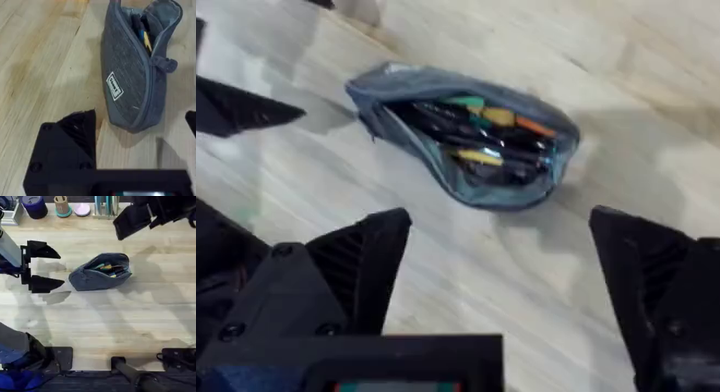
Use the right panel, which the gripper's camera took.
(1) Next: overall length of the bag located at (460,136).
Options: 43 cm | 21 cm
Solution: 21 cm
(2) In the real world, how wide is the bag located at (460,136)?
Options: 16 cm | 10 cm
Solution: 10 cm
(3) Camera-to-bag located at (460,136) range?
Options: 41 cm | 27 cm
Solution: 41 cm
